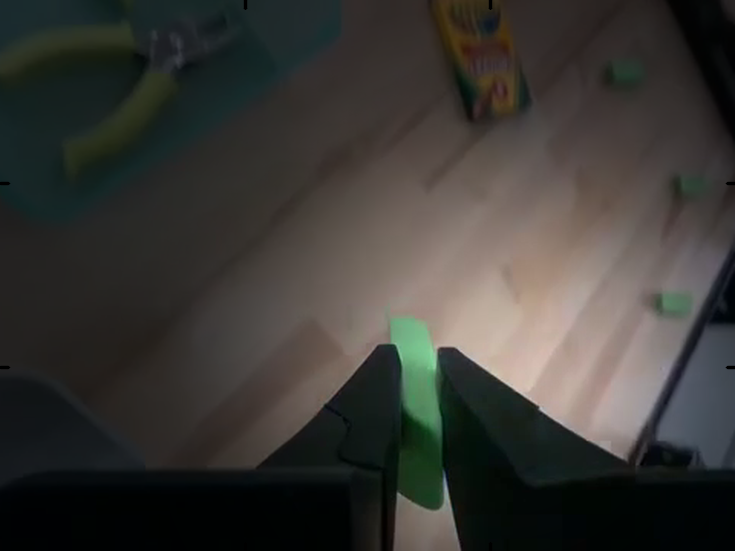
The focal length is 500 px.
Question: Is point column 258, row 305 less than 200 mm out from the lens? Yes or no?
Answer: No

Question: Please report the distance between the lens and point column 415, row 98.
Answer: About 367 mm

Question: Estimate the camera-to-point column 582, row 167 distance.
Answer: About 457 mm

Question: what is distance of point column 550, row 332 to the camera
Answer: About 418 mm

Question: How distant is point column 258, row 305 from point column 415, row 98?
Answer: About 193 mm

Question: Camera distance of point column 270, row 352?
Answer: About 297 mm

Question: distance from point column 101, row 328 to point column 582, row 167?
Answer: About 412 mm

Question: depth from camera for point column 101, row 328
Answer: About 254 mm

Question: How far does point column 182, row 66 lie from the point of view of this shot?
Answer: About 274 mm

